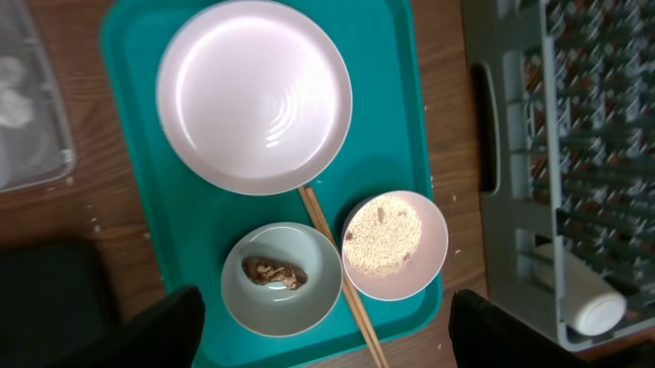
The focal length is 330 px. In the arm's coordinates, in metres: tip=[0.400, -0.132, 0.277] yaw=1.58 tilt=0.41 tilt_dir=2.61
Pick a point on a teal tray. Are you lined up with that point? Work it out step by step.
Teal tray: at (201, 216)
Where the gripper would land: (273, 192)
Error right in the picture ≈ -0.073 m
Error up in the picture ≈ -0.027 m
Picture right, in the arm's axes = (cos(yaw), sin(yaw)) = (cos(1.58), sin(1.58)) = (-0.009, 1.000)
Picture up, in the arm's axes = (-sin(yaw), cos(yaw)) = (-1.000, -0.009)
Move = error right × picture right + error up × picture up = -0.073 × (-0.009, 1.000) + (-0.027) × (-1.000, -0.009) = (0.028, -0.073) m
Goal = tip + move = (0.400, -0.132) + (0.028, -0.073) = (0.428, -0.205) m
Length of the move = √(0.028² + (-0.073)²) = 0.078 m
Lined up (within 0.02 m)? 0.078 ≥ 0.02, so no
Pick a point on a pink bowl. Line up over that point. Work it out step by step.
Pink bowl: at (392, 287)
Where the gripper would land: (273, 192)
Error right in the picture ≈ 0.132 m
Error up in the picture ≈ -0.109 m
Picture right, in the arm's axes = (cos(yaw), sin(yaw)) = (cos(1.58), sin(1.58)) = (-0.009, 1.000)
Picture up, in the arm's axes = (-sin(yaw), cos(yaw)) = (-1.000, -0.009)
Move = error right × picture right + error up × picture up = 0.132 × (-0.009, 1.000) + (-0.109) × (-1.000, -0.009) = (0.108, 0.133) m
Goal = tip + move = (0.400, -0.132) + (0.108, 0.133) = (0.508, 0.001) m
Length of the move = √(0.108² + 0.133²) = 0.171 m
Lined up before moving (within 0.02 m)? 0.171 ≥ 0.02, so no
